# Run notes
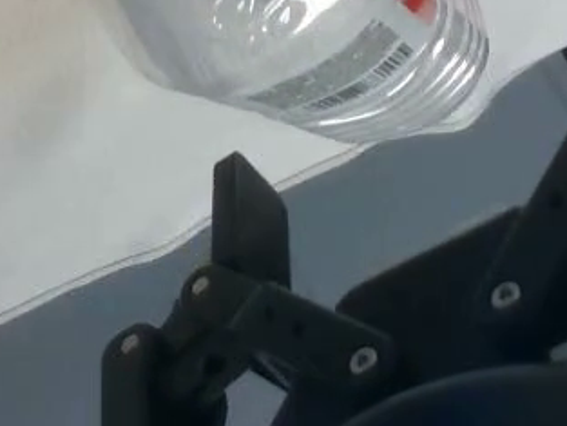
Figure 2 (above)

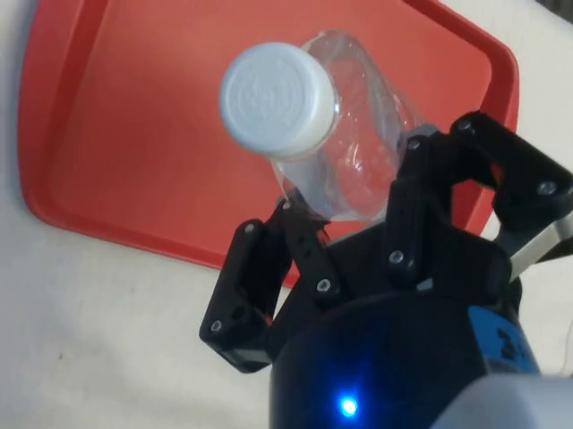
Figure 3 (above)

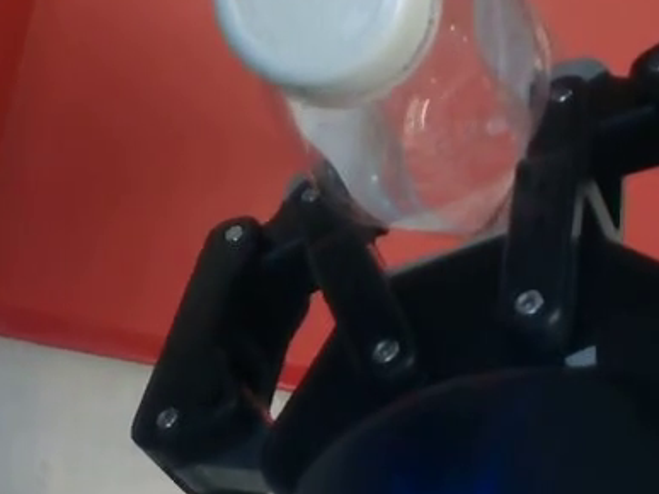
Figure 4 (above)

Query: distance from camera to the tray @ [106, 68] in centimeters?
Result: 41.1 centimetres
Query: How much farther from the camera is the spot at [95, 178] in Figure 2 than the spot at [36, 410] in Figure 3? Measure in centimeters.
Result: 6.4 centimetres
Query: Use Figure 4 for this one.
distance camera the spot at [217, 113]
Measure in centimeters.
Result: 42.6 centimetres
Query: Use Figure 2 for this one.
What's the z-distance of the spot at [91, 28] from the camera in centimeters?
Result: 32.4 centimetres
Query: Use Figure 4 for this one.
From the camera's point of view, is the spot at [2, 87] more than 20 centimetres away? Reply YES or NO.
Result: YES
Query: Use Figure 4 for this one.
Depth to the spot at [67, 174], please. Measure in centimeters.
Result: 41.2 centimetres
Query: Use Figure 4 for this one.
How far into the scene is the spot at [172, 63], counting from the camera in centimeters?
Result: 41.8 centimetres
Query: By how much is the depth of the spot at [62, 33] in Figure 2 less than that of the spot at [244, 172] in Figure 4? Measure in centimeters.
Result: 11.4 centimetres
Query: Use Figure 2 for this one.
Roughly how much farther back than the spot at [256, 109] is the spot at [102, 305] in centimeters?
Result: 93.9 centimetres
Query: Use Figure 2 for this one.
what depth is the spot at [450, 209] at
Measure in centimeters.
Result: 123.9 centimetres
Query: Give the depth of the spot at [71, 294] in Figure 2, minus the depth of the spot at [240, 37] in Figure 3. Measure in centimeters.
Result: 78.9 centimetres
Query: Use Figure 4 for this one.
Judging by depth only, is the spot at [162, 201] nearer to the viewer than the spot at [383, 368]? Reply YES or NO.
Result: NO
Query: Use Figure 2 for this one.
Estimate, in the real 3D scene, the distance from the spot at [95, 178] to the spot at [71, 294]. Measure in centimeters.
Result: 74.3 centimetres
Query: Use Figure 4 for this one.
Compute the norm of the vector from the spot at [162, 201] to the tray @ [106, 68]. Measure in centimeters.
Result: 5.8 centimetres
